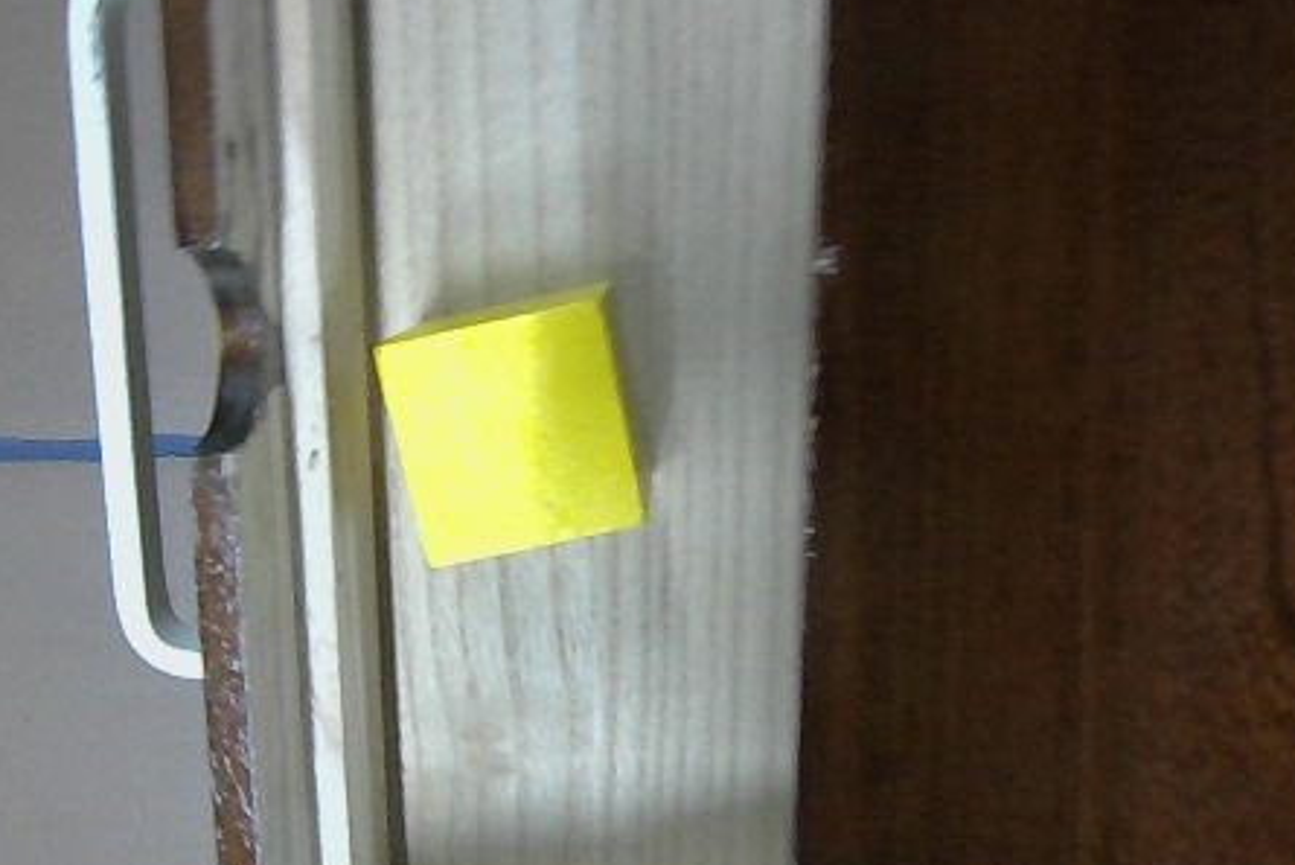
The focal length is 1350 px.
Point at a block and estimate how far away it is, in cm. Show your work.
Pixel: (507, 415)
Endpoints: (488, 311), (540, 545)
Span in pixels = √((540 − 488)² + (545 − 311)²) = 240 px
Actual span ≈ 5.2 cm
Depth = focal length × actual span ÷ span in pixels = 1350 × 5.2 ÷ 240 = 29.2 cm
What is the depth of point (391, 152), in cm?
32.5
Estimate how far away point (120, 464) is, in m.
0.309
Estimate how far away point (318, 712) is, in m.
0.312
